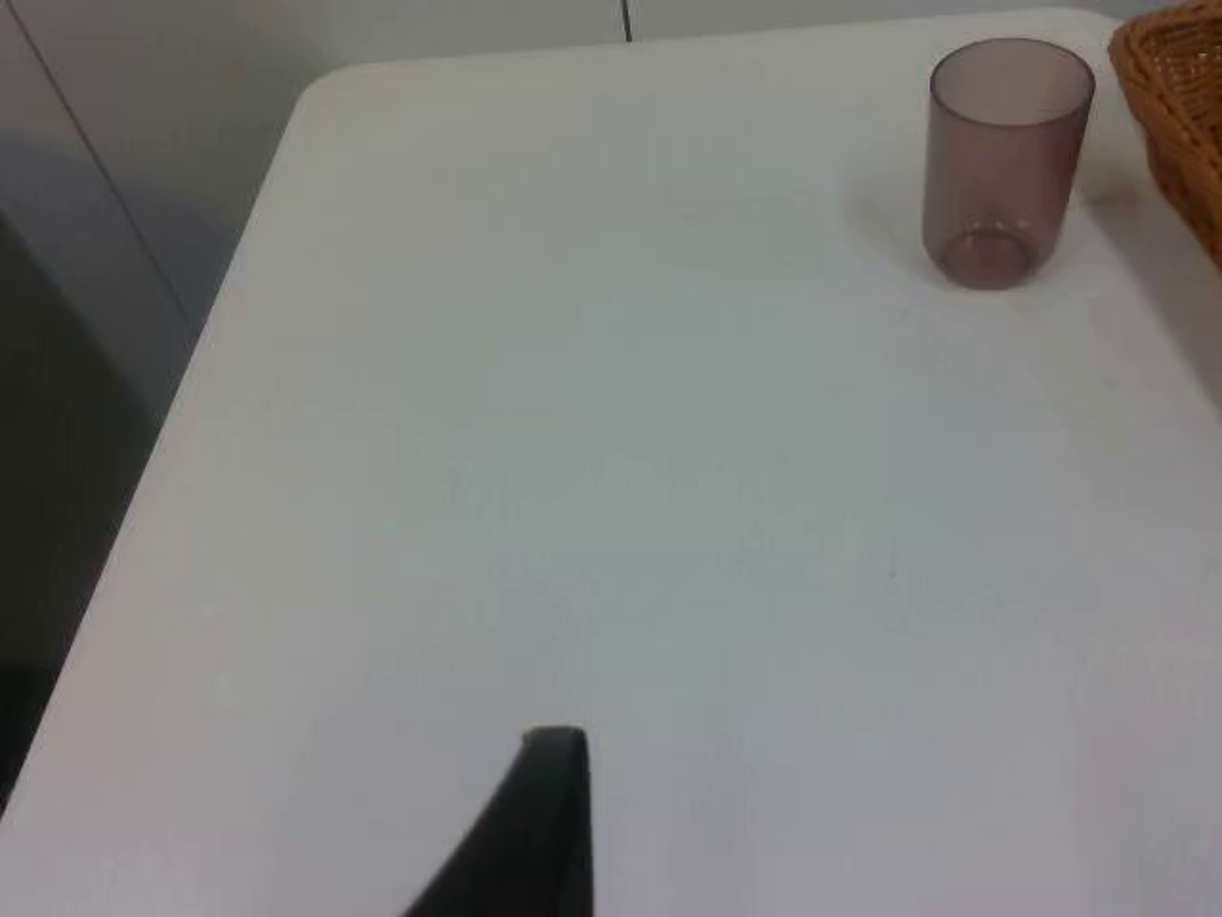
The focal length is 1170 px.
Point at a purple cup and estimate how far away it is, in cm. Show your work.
Location: (1007, 161)
Endpoints: (999, 289), (1015, 39)
Apparent span = sqrt((1015 - 999)**2 + (289 - 39)**2) = 251 px
True span ~ 11.1 cm
Distance = focal length * true span / apparent span = 1170 * 11.1 / 251 = 51.7 cm
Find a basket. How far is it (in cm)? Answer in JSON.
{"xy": [1175, 107], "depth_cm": 53.1}
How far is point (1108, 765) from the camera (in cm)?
40.4
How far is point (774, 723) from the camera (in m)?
0.43
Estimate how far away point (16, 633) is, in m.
1.15
